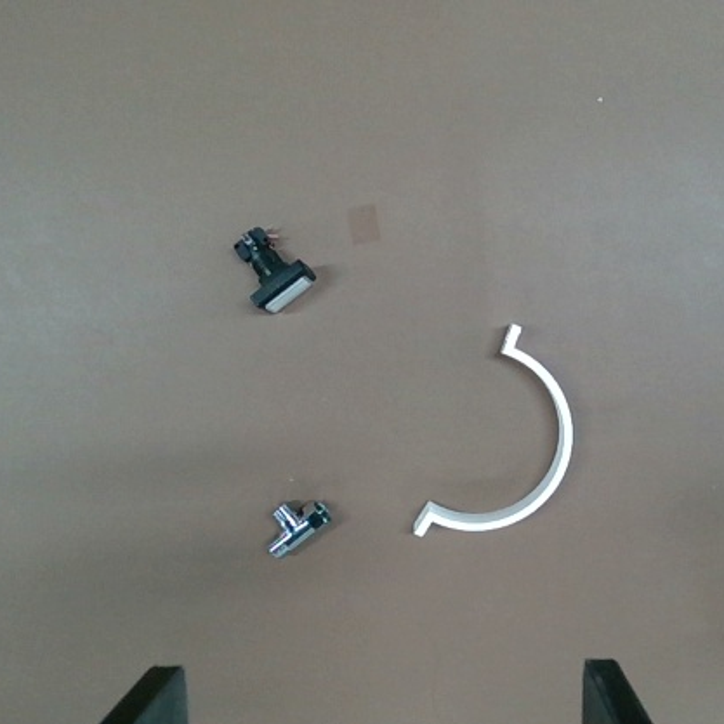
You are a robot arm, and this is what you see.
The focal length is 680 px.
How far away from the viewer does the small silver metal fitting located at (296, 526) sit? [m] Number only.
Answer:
0.569
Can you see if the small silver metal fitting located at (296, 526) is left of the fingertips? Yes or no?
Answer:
yes
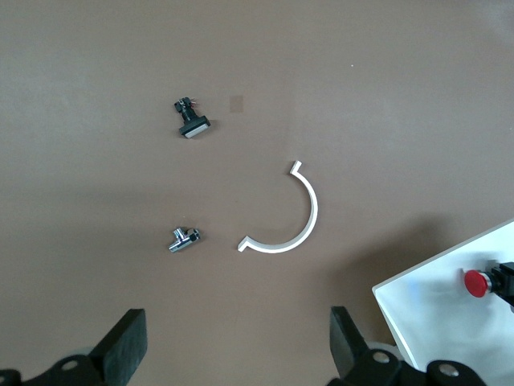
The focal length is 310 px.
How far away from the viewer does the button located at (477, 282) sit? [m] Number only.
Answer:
0.435
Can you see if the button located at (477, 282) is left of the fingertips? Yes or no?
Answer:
no
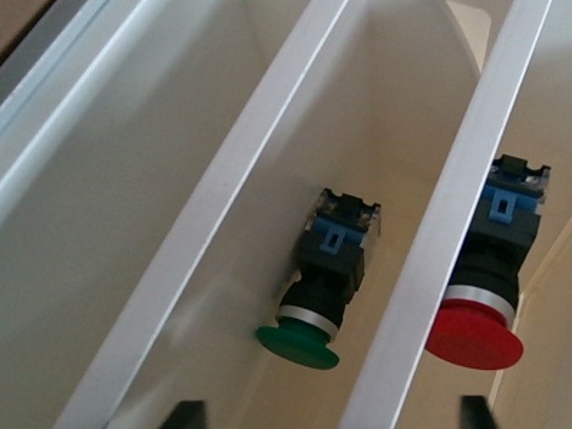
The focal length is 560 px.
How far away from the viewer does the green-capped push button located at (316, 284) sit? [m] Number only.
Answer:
0.243
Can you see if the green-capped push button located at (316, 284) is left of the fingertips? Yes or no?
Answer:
yes
